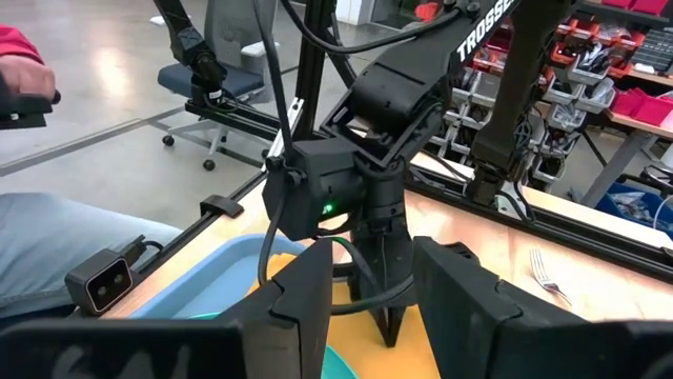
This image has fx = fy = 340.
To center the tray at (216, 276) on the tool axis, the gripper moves 0.153 m left and 0.176 m down.
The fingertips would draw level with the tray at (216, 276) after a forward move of 0.240 m.
